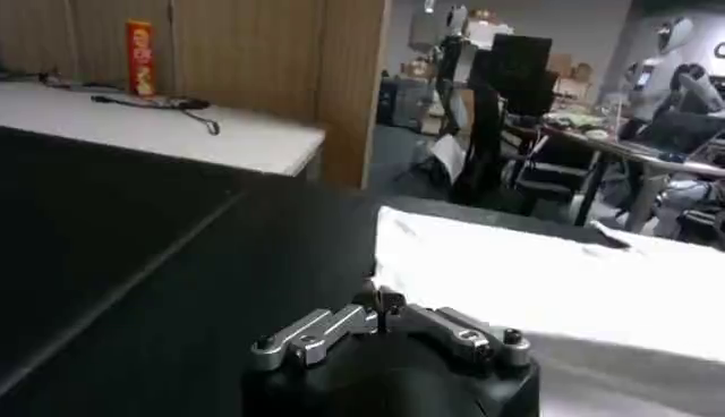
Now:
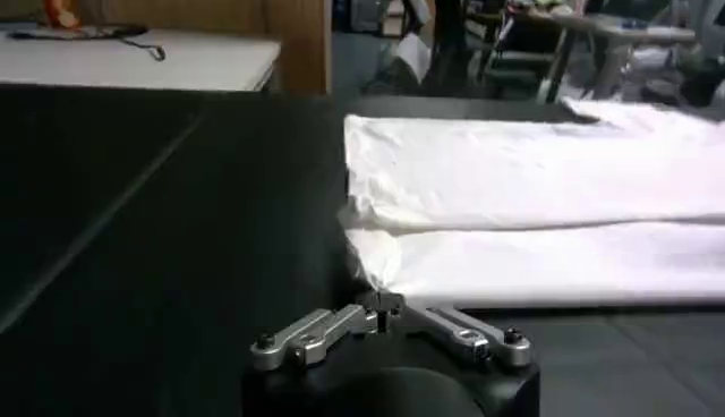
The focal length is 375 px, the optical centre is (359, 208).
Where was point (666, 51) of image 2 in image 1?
[705, 185]
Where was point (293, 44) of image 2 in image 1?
[338, 132]
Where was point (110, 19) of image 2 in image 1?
[179, 92]
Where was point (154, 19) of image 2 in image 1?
[217, 96]
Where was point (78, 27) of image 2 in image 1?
[151, 97]
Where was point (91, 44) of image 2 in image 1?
[157, 113]
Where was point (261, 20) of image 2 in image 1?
[311, 109]
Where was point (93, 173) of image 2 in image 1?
[124, 238]
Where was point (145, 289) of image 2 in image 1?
[140, 380]
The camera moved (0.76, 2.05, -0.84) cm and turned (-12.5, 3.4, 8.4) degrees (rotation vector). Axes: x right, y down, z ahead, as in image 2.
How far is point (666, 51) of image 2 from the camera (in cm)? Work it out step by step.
In image 1: (705, 185)
Lens distortion: small
Without the rotation = (705, 185) rotated by (12.5, -3.4, -8.4) degrees = (669, 54)
Disparity in x = 669 - 666 = 3 px, too small to triangulate
Estimated depth ~ 184.8 cm
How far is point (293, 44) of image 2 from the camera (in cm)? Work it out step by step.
In image 1: (338, 132)
Lens distortion: small
Without the rotation = (338, 132) rotated by (12.5, -3.4, -8.4) degrees = (295, 47)
Disparity in y = 47 - 44 = 3 px, too small to triangulate
Estimated depth ~ 110.2 cm
